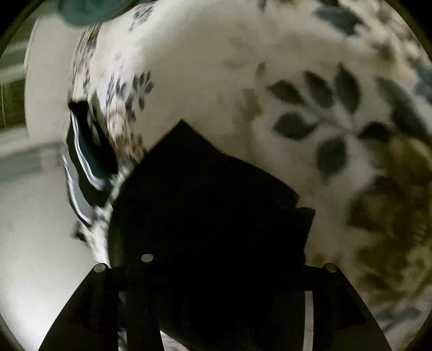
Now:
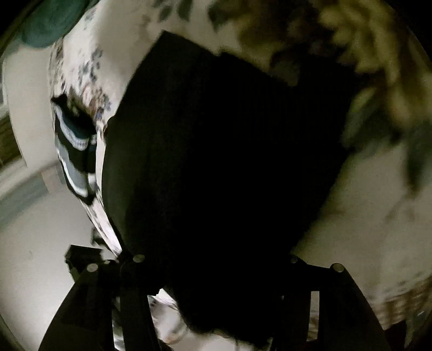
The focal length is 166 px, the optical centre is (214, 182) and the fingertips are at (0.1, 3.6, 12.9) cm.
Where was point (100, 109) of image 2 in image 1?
[132, 160]
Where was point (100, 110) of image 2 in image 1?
[132, 161]
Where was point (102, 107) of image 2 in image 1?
[136, 161]
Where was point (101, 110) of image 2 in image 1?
[134, 161]
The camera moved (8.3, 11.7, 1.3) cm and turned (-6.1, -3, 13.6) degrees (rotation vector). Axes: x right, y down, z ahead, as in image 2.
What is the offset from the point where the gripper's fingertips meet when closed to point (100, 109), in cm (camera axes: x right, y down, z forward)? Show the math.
In image 1: (132, 160)
Lens distortion: too large to triangulate
Depth ~ 21.5 cm
Right of the camera ~ -19.7 cm
Down from the camera ~ -12.5 cm
From the fingertips = (right, down, depth) - fingertips = (-19.7, -12.5, 21.5) - (0.1, 3.6, 12.9) = (-19.8, -16.1, 8.6) cm
Between the fingers? no
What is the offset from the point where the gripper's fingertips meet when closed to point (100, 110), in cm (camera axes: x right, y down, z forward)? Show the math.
In image 1: (132, 161)
Lens distortion: too large to triangulate
Depth ~ 21.5 cm
Right of the camera ~ -19.6 cm
Down from the camera ~ -12.3 cm
From the fingertips = (right, down, depth) - fingertips = (-19.6, -12.3, 21.5) - (0.1, 3.6, 12.9) = (-19.7, -15.9, 8.6) cm
Between the fingers? no
